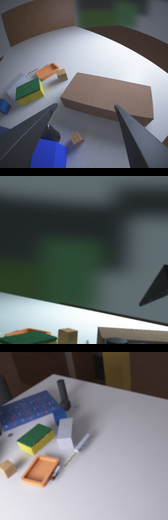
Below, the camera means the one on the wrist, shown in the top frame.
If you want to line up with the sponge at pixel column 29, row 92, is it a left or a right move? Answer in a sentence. To bring the tool in line with the sponge at pixel column 29, row 92, nudge it left.
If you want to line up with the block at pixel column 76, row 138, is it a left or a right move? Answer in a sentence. To bring the tool in line with the block at pixel column 76, row 138, nudge it left.
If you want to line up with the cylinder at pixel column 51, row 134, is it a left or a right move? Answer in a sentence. To bring the tool in line with the cylinder at pixel column 51, row 134, nudge it left.
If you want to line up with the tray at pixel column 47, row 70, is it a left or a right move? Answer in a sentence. To bring the tool in line with the tray at pixel column 47, row 70, nudge it left.
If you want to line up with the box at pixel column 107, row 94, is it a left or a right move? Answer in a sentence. To bring the tool in line with the box at pixel column 107, row 94, nudge it right.
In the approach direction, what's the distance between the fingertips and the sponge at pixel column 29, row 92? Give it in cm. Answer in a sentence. The along-axis distance from the fingertips to the sponge at pixel column 29, row 92 works out to 11.4 centimetres.
